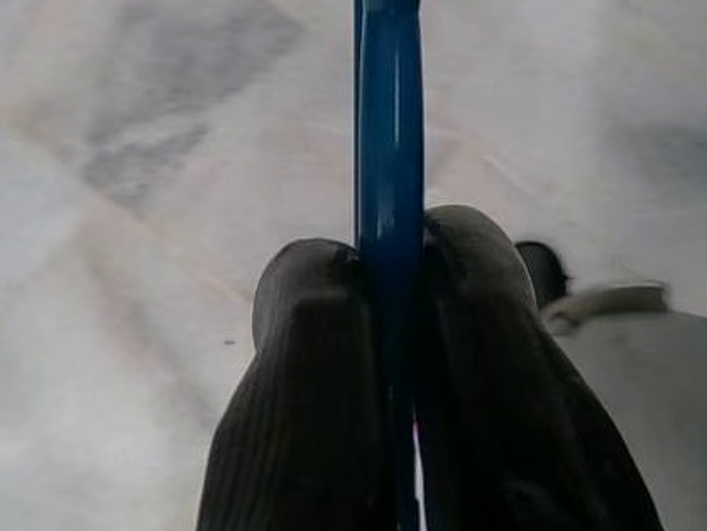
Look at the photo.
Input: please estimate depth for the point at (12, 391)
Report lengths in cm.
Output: roughly 70.9 cm
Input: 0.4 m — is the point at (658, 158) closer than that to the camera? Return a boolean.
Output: false
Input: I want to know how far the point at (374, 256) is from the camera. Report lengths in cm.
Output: roughly 8.7 cm
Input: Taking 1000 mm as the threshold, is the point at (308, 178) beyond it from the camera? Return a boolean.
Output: false
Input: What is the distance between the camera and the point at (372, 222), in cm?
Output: roughly 8.8 cm
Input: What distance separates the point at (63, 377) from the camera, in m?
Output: roughly 0.701 m
